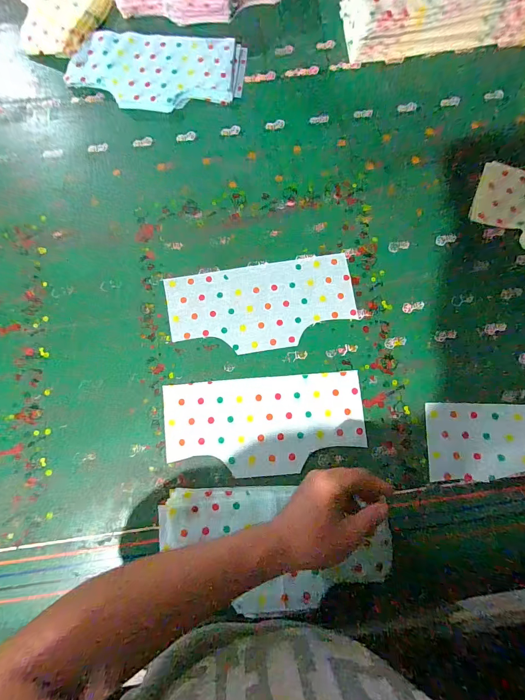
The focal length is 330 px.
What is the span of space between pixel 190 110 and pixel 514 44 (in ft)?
2.000

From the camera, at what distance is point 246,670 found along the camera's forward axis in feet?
0.927

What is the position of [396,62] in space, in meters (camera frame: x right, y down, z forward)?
(0.245, -0.525, 0.604)

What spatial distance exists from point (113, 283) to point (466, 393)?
22.03 inches

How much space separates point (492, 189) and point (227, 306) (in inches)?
18.73

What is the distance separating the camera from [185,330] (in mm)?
502

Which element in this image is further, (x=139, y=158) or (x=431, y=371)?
(x=139, y=158)

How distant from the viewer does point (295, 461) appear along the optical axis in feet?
1.520

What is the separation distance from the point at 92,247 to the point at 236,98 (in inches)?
14.28

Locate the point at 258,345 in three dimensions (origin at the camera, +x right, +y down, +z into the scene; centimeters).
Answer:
(-0.7, -0.7, 49.4)

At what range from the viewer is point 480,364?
1.598 feet

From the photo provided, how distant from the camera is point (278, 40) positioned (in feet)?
2.035

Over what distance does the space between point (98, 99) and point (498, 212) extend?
70.8cm

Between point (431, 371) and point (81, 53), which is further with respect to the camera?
point (81, 53)

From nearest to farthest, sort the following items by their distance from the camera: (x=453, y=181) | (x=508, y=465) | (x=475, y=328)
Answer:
(x=508, y=465) → (x=475, y=328) → (x=453, y=181)

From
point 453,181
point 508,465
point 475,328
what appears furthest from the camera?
point 453,181

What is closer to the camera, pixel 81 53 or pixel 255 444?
pixel 255 444

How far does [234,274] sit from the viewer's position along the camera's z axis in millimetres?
520

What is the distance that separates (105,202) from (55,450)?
402 mm

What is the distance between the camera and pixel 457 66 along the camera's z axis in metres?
0.607

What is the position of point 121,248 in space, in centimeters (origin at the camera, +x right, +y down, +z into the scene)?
(-22.6, -16.3, 53.0)

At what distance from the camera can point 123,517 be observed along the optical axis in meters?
0.455

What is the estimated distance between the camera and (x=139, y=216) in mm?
540
